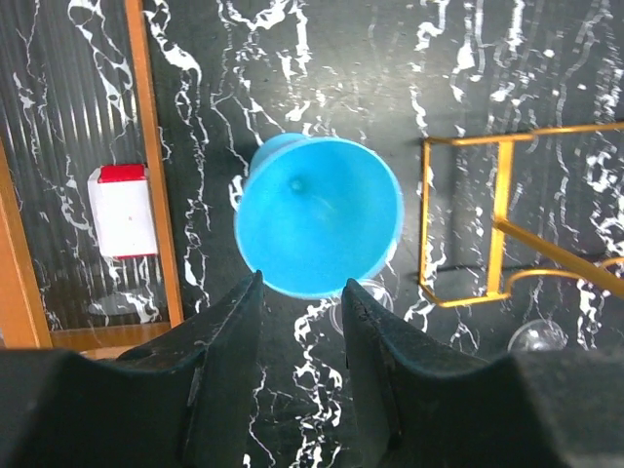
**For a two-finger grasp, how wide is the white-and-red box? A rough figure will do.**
Approx. 49 mm.

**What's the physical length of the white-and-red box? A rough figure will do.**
Approx. 77 mm.

